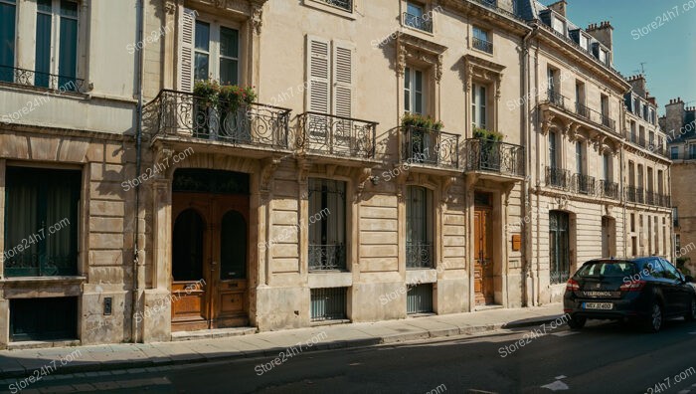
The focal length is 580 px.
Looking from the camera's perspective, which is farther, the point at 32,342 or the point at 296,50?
the point at 296,50

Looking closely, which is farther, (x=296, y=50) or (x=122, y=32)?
(x=296, y=50)

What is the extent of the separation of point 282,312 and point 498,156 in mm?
8607

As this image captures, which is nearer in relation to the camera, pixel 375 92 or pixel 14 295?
pixel 14 295

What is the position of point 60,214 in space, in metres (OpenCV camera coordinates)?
(-5.26, 0.32, 10.52)

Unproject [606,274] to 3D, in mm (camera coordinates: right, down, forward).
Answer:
(5639, 1684, 12578)

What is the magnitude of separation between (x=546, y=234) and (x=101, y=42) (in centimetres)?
1534

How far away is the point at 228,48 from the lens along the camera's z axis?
12547 mm

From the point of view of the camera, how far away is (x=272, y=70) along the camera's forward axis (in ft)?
42.0

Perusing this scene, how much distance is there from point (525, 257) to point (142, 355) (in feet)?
43.0

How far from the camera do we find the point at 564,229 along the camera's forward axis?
22.0 m

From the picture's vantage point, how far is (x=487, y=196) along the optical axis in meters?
18.2

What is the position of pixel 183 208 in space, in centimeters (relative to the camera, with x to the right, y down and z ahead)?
(-337, 23, 1180)

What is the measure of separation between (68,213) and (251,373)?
15.9ft

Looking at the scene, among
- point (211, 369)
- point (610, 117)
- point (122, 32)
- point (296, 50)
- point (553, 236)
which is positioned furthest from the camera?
point (610, 117)

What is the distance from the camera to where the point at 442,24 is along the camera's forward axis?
16.5 meters

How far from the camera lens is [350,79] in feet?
46.4

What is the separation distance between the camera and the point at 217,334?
11430 millimetres

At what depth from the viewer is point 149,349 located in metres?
10.1

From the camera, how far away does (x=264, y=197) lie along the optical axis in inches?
490

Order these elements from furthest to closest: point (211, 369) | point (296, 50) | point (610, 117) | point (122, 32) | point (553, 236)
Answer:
point (610, 117)
point (553, 236)
point (296, 50)
point (122, 32)
point (211, 369)

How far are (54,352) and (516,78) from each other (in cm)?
1558

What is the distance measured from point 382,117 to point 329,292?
4622 millimetres
